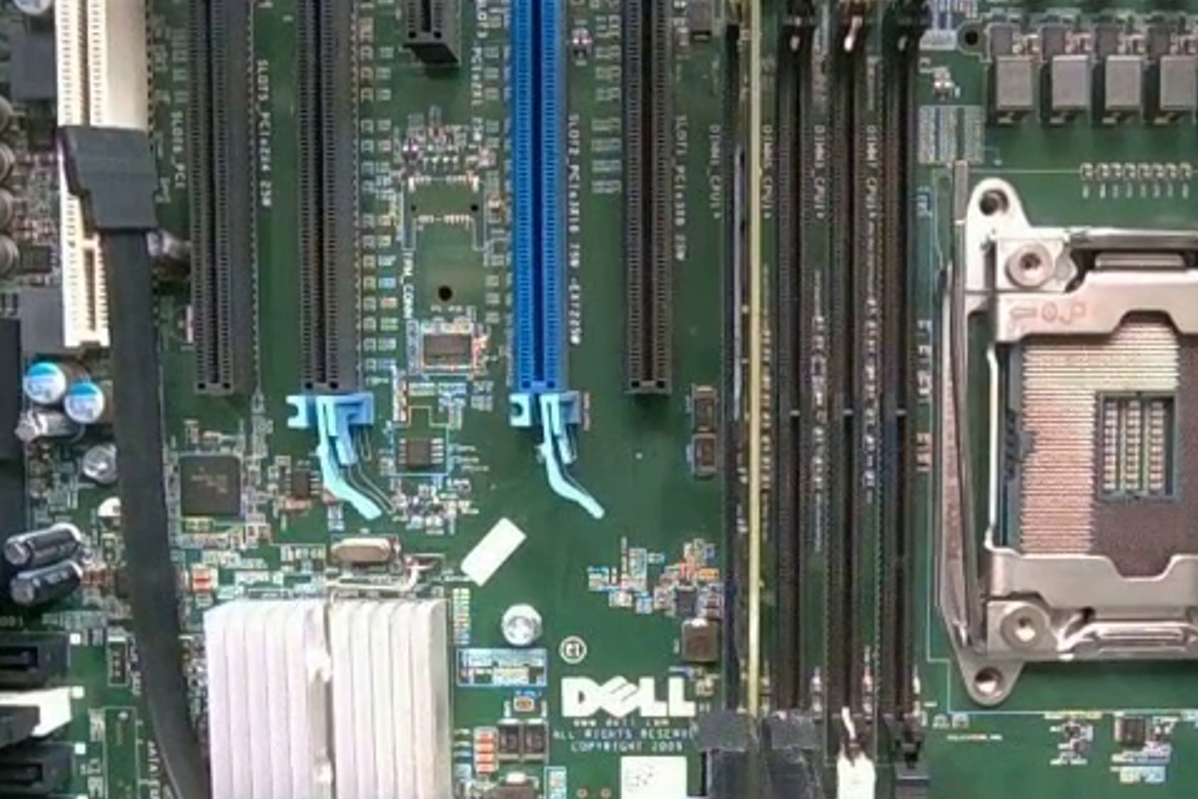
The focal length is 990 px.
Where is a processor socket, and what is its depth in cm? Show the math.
Location: (1131, 487)
Endpoints: (1132, 232), (1135, 661)
Apparent span = sqrt((1135 - 1132)**2 + (661 - 232)**2) = 429 px
Physical span ~ 8.5 cm
Distance = focal length * physical span / apparent span = 990 * 8.5 / 429 = 19.6 cm
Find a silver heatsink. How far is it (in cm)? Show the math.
Location: (329, 690)
Endpoints: (209, 714), (447, 705)
Apparent span = sqrt((447 - 209)**2 + (714 - 705)**2) = 238 px
Physical span ~ 4.6 cm
Distance = focal length * physical span / apparent span = 990 * 4.6 / 238 = 19.1 cm
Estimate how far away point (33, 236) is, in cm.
19.5
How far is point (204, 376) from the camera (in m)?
0.19
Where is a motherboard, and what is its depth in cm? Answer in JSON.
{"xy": [753, 269], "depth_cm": 19.2}
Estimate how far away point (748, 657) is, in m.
0.19
